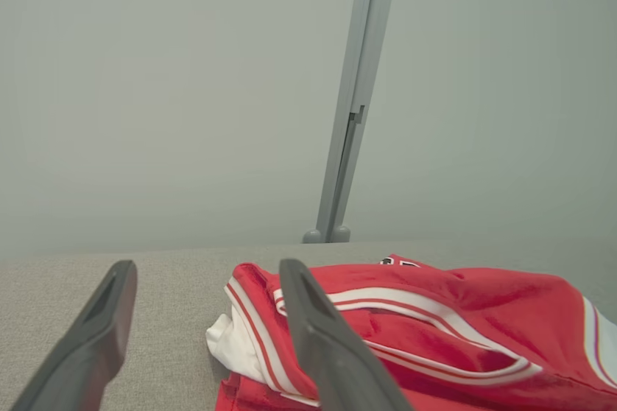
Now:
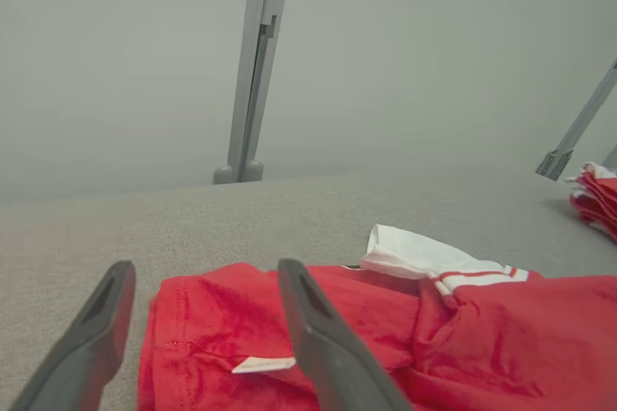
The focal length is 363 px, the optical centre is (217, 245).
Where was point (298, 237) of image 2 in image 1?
hidden
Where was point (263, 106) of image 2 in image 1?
[351, 179]
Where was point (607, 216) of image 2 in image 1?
out of view
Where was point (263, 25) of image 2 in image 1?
[352, 113]
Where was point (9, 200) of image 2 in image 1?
[132, 250]
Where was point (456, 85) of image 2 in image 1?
[548, 159]
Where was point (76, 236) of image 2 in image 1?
[202, 273]
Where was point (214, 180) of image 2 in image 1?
[303, 241]
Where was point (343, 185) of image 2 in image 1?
[427, 248]
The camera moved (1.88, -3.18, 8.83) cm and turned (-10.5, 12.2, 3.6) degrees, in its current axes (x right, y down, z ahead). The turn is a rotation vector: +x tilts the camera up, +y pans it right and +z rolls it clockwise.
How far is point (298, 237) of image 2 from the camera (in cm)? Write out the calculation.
In image 1: hidden, so can't triangulate
Estimated depth ≈ 33.9 cm
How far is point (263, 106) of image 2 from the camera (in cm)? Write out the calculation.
In image 1: (351, 179)
Lens distortion: small
With the camera's turn undone = (351, 179) rotated by (10.5, -12.2, -3.6) degrees = (266, 106)
Disparity in x = 266 - 263 = 3 px, too small to triangulate
Estimated depth ≈ 69.0 cm
